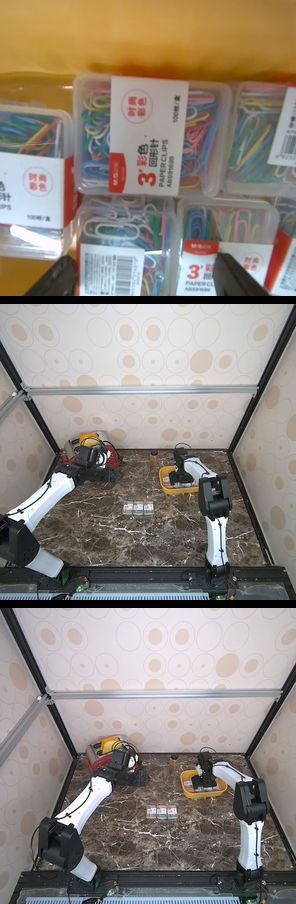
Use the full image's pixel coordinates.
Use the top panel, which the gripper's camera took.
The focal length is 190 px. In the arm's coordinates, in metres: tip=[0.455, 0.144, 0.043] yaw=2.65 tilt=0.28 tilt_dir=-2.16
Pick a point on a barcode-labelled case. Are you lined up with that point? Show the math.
Barcode-labelled case: pixel (110, 276)
Spot straight below the gripper: (146, 264)
Offset right in the image ≈ -0.018 m
Offset up in the image ≈ -0.004 m
Image right, in the arm's axes = (cos(yaw), sin(yaw)) = (cos(2.65), sin(2.65)) = (-0.882, 0.472)
Image up, in the arm's axes = (-sin(yaw), cos(yaw)) = (-0.472, -0.882)
Move = offset right × image right + offset up × image up = -0.018 × (-0.882, 0.472) + (-0.004) × (-0.472, -0.882) = (0.018, -0.005) m
Target = tip + move = (0.455, 0.144) + (0.018, -0.005) = (0.473, 0.139) m
Distance to move = √(0.018² + (-0.005)²) = 0.019 m
Lined up (within 0.02 m)? 0.019 < 0.02, so yes
